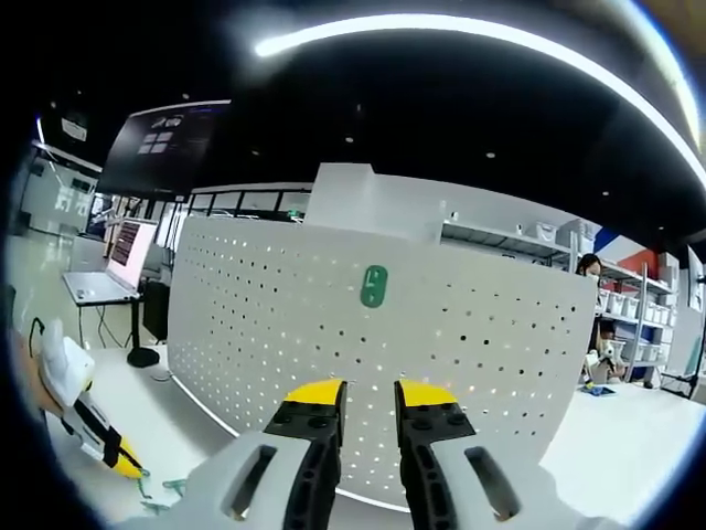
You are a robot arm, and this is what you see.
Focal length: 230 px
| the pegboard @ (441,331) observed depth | 22.4 centimetres. |
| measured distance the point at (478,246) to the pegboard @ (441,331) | 252.2 centimetres. |
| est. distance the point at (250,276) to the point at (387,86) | 217.7 centimetres. |
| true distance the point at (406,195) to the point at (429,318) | 279.8 centimetres. |
